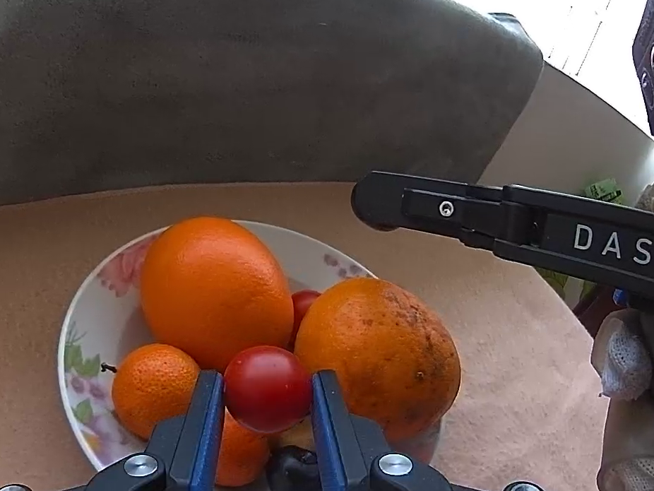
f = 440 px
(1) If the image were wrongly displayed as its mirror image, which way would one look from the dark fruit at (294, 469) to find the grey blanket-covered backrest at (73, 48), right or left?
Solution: right
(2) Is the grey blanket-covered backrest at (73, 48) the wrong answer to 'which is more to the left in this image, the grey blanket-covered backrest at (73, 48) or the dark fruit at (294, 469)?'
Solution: no
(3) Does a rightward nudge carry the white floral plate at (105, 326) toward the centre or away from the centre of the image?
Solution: toward the centre
